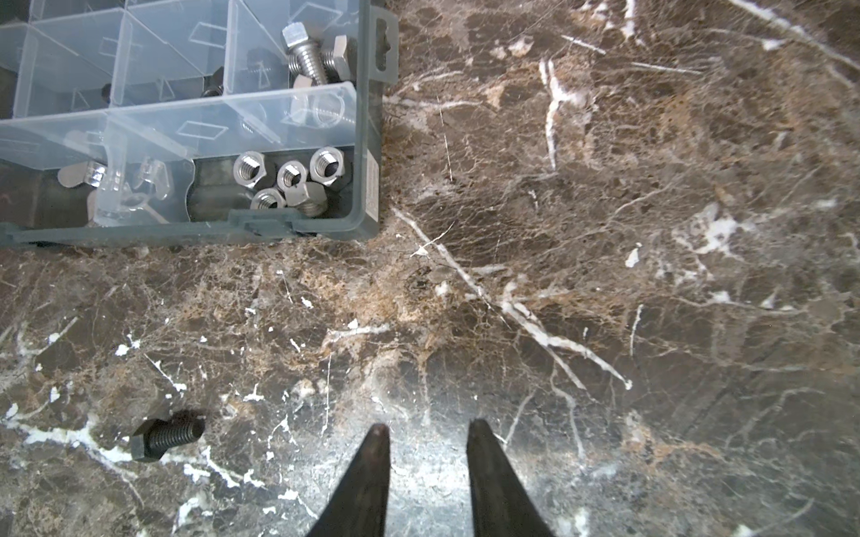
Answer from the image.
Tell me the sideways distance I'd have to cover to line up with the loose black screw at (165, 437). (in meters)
Should be 0.166 m to the left.

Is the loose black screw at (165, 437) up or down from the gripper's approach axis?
It's down.

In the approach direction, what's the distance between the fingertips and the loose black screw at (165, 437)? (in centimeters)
It's 6.5 cm.

